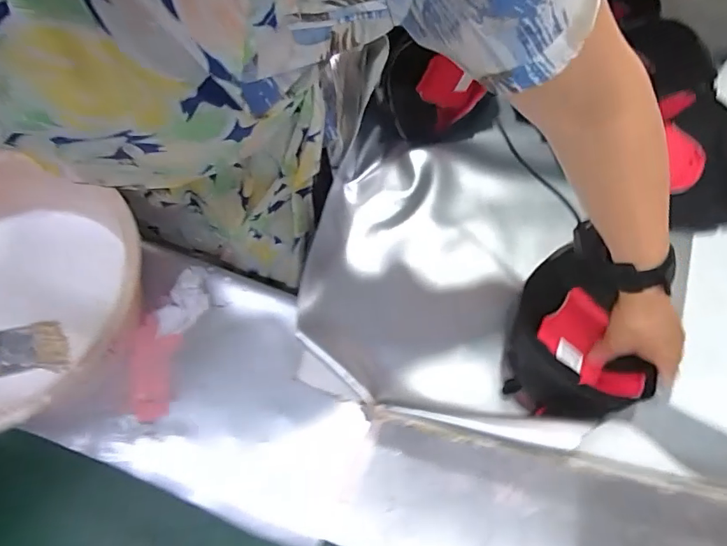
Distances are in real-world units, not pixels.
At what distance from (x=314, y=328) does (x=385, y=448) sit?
16.1 centimetres

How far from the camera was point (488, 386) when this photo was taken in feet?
1.87

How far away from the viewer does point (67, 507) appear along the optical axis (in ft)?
1.95

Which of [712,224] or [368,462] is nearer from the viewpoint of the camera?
[368,462]

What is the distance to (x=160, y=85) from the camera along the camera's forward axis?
0.25 m

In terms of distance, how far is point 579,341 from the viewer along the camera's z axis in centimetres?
56.7

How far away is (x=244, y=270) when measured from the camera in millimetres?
688

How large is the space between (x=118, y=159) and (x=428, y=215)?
1.370 ft

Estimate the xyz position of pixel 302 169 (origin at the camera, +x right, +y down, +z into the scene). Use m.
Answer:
(-0.072, -0.124, 0.565)

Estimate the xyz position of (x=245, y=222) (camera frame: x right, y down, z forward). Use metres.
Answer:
(-0.155, -0.066, 0.621)

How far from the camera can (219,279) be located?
0.60m

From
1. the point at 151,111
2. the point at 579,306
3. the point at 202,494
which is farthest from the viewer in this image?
the point at 579,306

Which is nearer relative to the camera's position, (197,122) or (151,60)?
(151,60)

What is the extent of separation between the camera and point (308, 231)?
0.64 metres

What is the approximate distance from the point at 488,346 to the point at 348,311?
18.0 centimetres

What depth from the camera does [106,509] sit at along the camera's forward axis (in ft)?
1.92

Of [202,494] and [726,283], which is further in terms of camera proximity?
[726,283]

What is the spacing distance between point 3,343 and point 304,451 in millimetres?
306

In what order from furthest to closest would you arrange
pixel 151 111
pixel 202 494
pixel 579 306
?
1. pixel 579 306
2. pixel 202 494
3. pixel 151 111

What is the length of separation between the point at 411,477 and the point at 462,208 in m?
0.35

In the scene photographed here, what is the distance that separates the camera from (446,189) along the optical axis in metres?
0.67

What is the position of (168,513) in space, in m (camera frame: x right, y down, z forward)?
(-0.239, 0.294, 0.579)

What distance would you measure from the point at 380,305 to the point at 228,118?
0.35m
